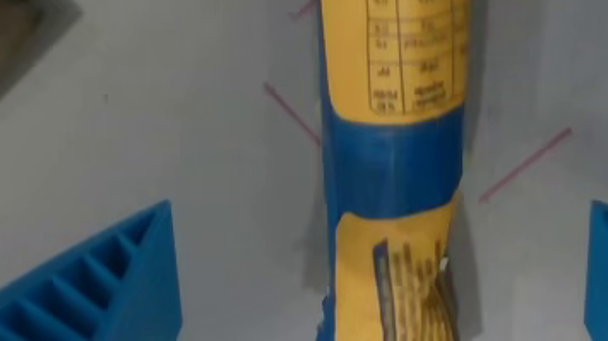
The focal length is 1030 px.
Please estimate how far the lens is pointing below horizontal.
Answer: 70 degrees
